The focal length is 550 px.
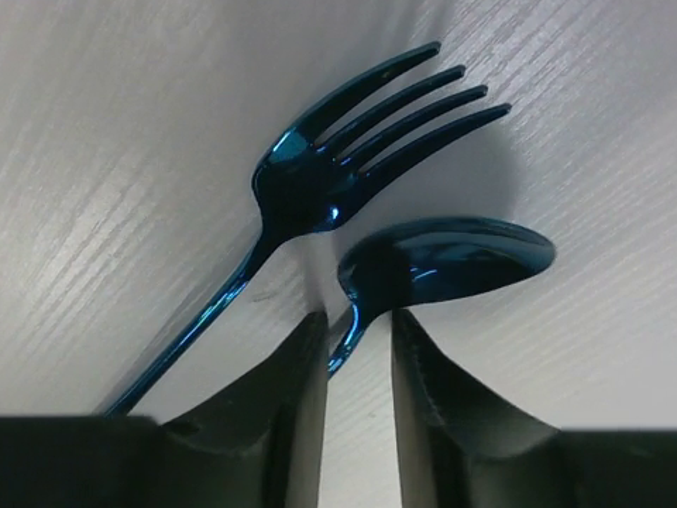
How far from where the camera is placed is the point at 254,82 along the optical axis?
0.332 feet

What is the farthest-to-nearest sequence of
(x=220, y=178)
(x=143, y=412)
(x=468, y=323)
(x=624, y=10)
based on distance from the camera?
(x=143, y=412)
(x=468, y=323)
(x=220, y=178)
(x=624, y=10)

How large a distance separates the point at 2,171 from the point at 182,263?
0.04 metres

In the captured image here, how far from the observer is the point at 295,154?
109 millimetres

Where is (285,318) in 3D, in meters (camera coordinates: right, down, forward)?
(-0.014, 0.017, 0.145)

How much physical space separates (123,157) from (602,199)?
0.335 feet

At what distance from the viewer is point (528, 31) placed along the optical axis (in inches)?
3.71

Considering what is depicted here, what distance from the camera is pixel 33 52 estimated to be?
98 mm

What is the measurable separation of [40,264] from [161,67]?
0.06m

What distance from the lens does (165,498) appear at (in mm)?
35

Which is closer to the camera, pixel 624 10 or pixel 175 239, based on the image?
pixel 624 10

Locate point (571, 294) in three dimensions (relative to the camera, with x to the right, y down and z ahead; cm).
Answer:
(6.0, 1.0, 13.9)

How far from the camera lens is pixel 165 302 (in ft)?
0.46

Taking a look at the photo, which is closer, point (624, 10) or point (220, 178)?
point (624, 10)

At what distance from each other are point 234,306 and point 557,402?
0.352ft

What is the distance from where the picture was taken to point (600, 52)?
97 millimetres

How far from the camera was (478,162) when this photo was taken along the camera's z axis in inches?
4.45

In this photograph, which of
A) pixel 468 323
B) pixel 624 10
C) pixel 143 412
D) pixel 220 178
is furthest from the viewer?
pixel 143 412

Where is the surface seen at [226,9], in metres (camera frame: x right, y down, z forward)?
(-0.019, -0.041, 0.092)

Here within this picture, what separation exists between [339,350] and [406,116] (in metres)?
0.07

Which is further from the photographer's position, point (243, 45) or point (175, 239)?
point (175, 239)

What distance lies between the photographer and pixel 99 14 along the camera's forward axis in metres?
0.09

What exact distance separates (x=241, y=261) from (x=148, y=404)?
7.2cm
